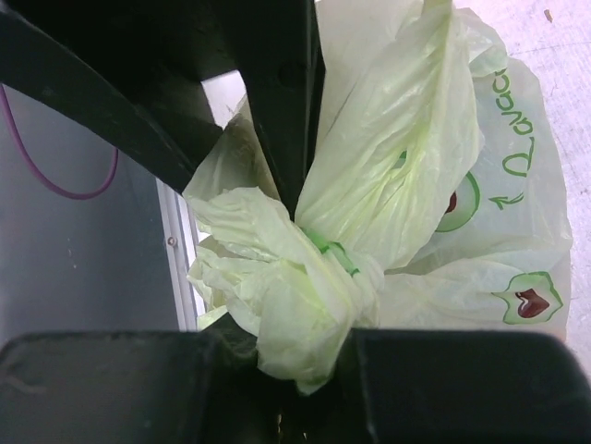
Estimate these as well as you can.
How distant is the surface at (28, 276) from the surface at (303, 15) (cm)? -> around 67.1 centimetres
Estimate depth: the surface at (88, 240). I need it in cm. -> around 52.0 centimetres
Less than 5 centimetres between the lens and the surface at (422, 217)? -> no
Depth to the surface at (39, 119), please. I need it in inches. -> around 24.6 inches
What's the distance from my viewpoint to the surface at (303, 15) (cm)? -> around 8.0 centimetres
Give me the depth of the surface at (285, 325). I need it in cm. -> around 7.3 centimetres
